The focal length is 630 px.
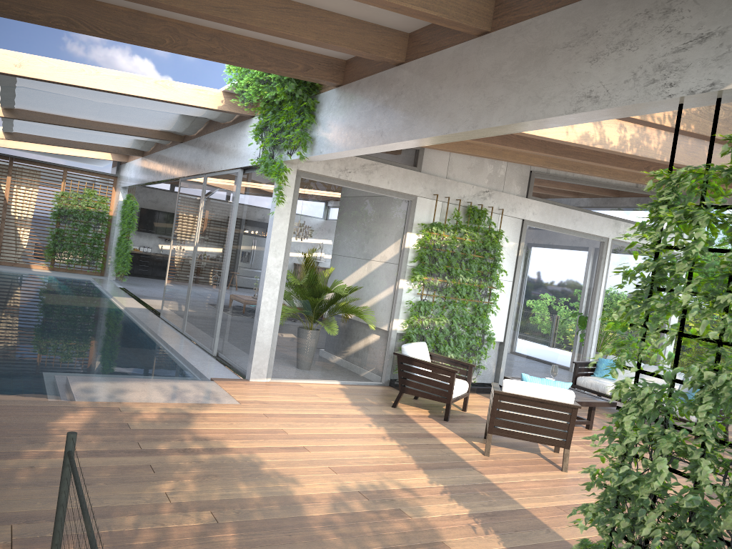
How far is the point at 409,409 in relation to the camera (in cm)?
754

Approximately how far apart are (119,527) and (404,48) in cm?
425

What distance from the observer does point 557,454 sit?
651 cm

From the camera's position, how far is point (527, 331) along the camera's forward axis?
10015 millimetres

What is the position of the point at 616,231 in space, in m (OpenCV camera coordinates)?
(4.24, -0.73, 10.72)

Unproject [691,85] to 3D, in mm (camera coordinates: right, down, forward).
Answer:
(1584, -920, 3083)

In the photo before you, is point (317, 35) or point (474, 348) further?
point (474, 348)

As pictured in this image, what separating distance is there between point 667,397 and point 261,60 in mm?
4717

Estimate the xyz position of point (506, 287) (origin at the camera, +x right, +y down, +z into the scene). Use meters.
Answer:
(2.15, 0.20, 9.69)

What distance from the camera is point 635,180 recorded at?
1009 centimetres

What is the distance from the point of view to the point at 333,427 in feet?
20.4

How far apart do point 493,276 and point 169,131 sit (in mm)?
6961

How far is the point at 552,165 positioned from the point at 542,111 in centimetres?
551

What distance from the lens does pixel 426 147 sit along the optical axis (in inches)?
323

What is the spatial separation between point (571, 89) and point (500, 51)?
31.8 inches

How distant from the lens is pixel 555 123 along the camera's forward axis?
399 centimetres

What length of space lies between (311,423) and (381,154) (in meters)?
3.83

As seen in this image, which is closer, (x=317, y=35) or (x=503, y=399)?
(x=317, y=35)

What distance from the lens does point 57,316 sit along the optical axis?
36.0ft

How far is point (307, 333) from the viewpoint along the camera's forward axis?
8134 millimetres

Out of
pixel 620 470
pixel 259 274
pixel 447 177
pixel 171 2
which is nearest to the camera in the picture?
pixel 620 470

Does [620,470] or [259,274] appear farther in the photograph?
[259,274]

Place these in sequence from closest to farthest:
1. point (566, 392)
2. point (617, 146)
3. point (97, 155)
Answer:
1. point (566, 392)
2. point (617, 146)
3. point (97, 155)
